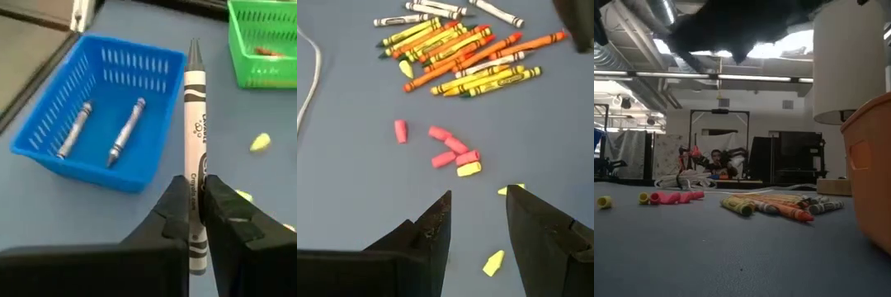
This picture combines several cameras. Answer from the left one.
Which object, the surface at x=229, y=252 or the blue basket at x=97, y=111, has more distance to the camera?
the blue basket at x=97, y=111
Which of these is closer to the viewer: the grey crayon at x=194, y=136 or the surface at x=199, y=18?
the grey crayon at x=194, y=136
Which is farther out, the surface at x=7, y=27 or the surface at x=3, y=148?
the surface at x=7, y=27
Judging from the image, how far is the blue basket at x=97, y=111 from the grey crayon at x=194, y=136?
approximately 0.216 metres
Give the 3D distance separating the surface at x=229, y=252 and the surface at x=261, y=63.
approximately 0.263 metres
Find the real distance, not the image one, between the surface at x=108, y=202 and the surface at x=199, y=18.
approximately 0.320 metres
